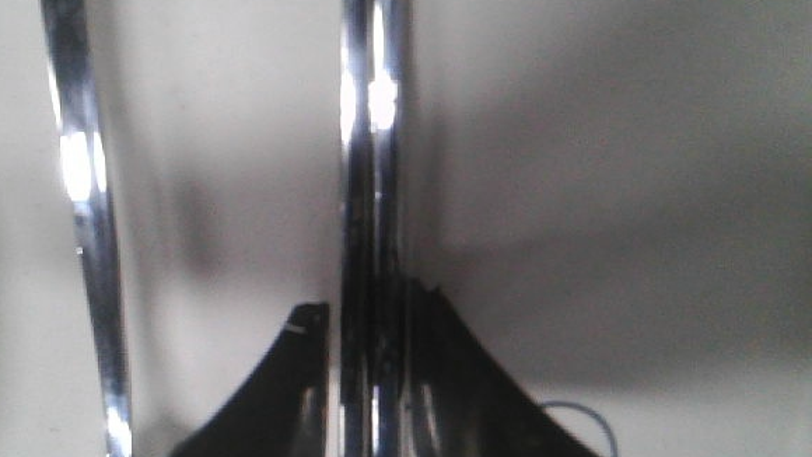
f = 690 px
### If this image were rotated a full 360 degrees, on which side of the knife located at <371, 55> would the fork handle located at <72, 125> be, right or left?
left

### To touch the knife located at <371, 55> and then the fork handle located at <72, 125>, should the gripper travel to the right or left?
left

